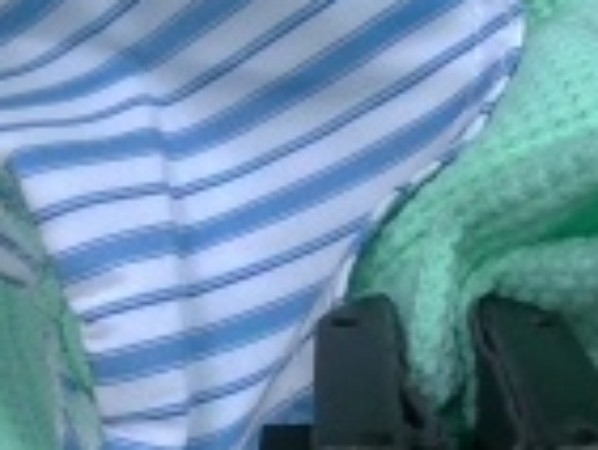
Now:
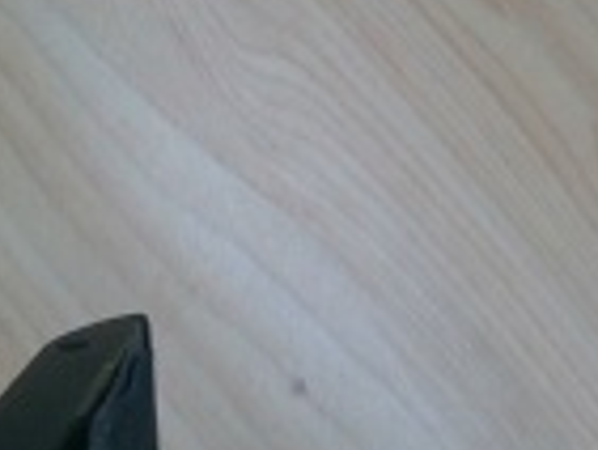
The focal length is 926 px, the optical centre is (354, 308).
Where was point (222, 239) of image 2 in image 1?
out of view
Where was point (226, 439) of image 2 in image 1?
out of view
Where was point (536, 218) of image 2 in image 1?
out of view
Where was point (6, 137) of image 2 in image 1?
out of view
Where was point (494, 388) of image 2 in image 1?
out of view
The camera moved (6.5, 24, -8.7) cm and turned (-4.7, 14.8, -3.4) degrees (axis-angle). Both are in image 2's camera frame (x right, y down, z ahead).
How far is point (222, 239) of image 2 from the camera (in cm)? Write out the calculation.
In image 1: out of view, so can't triangulate
Depth by eye ≈ 22.4 cm
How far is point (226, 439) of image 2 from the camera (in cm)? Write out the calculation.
In image 1: out of view, so can't triangulate
Depth by eye ≈ 20.4 cm
